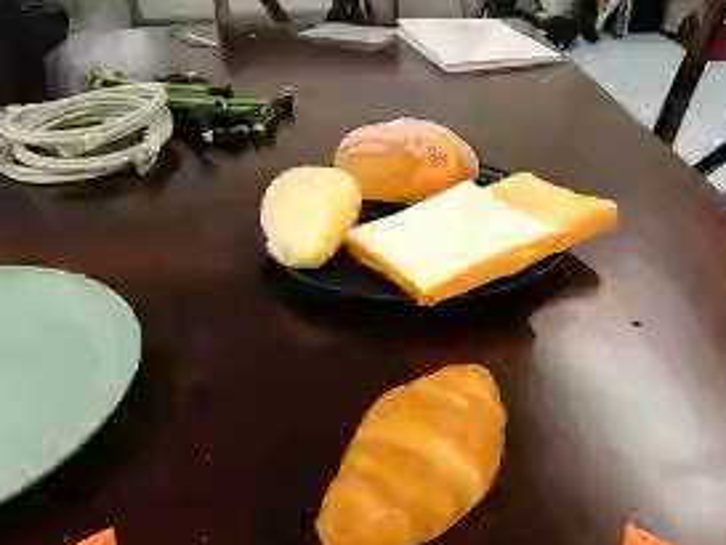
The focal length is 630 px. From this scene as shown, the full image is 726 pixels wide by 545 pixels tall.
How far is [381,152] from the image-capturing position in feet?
1.795

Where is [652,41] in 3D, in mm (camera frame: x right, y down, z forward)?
(1927, -1488, 4591)

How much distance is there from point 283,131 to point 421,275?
40.3 cm

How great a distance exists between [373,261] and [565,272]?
15.0 cm

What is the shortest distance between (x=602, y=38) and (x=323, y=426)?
15.823 ft

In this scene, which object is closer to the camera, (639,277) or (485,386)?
(485,386)

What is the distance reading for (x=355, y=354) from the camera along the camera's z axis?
0.404 metres

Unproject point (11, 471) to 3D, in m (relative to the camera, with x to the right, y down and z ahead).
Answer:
(-0.176, 0.099, 0.304)

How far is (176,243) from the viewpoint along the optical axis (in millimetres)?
541

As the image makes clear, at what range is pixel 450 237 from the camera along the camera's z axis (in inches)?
18.01

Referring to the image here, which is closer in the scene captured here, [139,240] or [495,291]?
[495,291]

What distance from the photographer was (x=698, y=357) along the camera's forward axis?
397 mm

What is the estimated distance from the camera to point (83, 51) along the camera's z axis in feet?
3.622

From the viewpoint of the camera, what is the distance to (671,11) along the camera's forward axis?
185.15 inches

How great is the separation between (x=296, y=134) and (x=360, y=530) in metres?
0.573

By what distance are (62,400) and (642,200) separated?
51.1cm

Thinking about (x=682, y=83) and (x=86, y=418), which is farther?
(x=682, y=83)

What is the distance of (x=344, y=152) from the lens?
578mm

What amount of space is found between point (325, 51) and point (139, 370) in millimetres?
800

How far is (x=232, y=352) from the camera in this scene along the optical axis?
40.8cm

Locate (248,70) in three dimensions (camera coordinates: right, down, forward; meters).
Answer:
(-0.164, -0.281, 0.996)

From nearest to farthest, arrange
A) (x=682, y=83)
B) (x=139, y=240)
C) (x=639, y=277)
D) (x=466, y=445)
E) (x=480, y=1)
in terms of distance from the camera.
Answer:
(x=466, y=445)
(x=639, y=277)
(x=139, y=240)
(x=682, y=83)
(x=480, y=1)

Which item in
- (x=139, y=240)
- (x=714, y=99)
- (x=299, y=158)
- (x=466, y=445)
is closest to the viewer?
(x=466, y=445)
